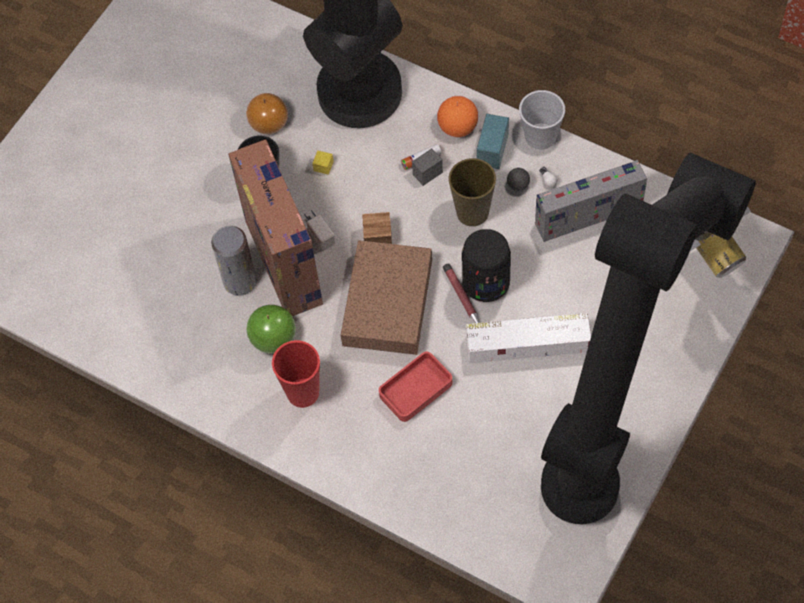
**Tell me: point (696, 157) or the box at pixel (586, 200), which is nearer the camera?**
point (696, 157)

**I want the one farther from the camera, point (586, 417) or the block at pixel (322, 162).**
block at pixel (322, 162)

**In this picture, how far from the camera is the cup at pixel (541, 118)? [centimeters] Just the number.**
268

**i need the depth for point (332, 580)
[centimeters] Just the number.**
329

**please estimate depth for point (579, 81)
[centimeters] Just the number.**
381

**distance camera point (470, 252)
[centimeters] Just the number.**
247

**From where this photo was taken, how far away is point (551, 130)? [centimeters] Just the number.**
261

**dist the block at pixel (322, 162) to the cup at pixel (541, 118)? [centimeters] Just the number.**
36

